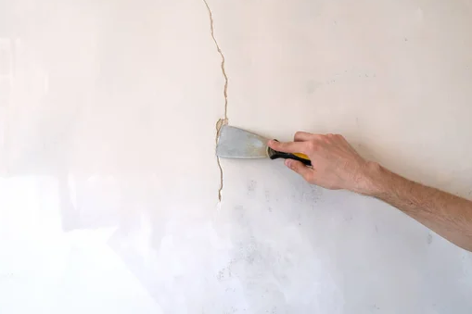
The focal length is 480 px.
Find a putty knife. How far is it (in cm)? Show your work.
Pixel: (250, 146)
Opposite edges: (218, 139), (311, 161)
Apparent span = √((311 − 218)² + (161 − 139)²) = 96 px
Physical span ≈ 16.5 cm
Depth = focal length × physical span / apparent span = 480 × 16.5 / 96 = 82.5 cm
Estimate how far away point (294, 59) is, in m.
0.869
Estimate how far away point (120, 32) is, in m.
0.868
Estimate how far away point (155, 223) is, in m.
0.841
